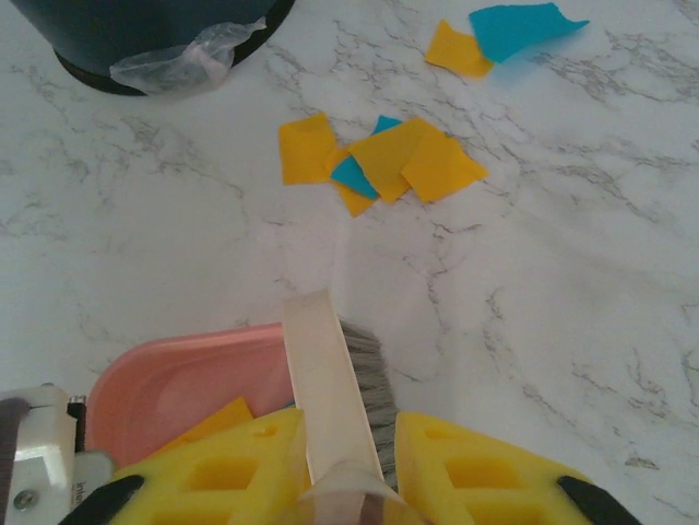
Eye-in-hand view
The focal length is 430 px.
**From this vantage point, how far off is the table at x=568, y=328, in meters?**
Somewhere near 0.236 meters.

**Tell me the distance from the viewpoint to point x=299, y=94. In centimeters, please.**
Point x=299, y=94 sits about 32.1 centimeters away.

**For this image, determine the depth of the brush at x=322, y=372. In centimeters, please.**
Maybe 16.7 centimeters.

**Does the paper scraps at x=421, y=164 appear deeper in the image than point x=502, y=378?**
yes

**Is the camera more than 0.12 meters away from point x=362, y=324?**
yes

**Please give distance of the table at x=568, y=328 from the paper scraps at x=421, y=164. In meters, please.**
Around 0.133 meters.

